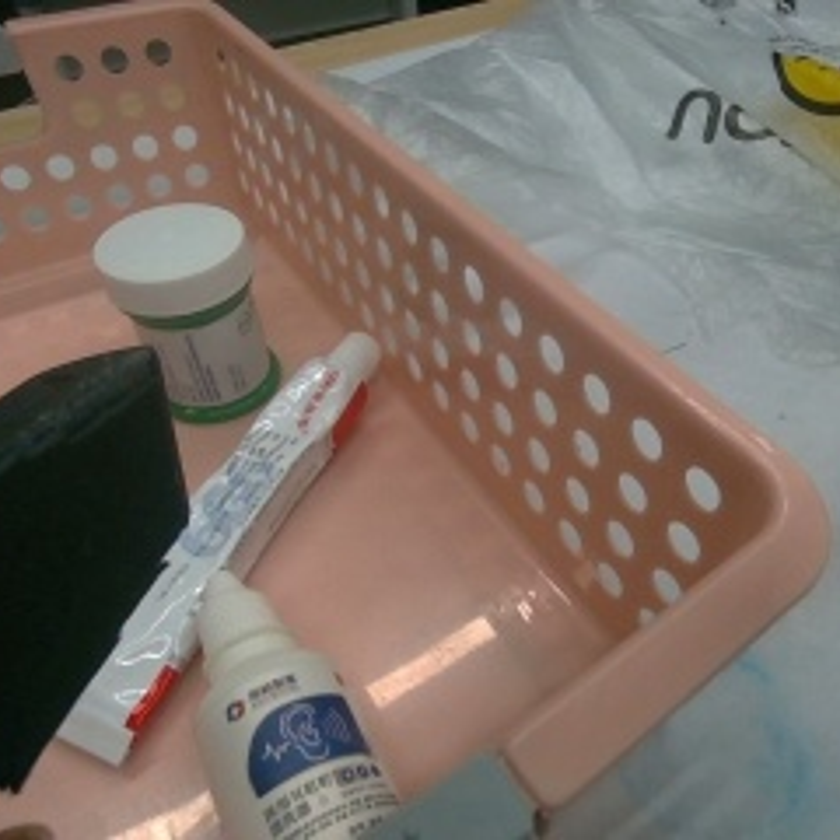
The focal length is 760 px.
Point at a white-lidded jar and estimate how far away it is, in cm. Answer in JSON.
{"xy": [173, 253], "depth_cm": 20.7}
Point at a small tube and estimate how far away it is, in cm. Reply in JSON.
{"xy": [246, 498], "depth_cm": 19.7}
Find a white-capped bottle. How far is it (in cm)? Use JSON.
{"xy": [295, 778], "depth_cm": 13.7}
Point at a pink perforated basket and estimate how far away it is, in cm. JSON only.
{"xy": [554, 533], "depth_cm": 19.2}
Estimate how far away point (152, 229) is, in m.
0.21
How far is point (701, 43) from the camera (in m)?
0.41
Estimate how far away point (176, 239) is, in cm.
21.2
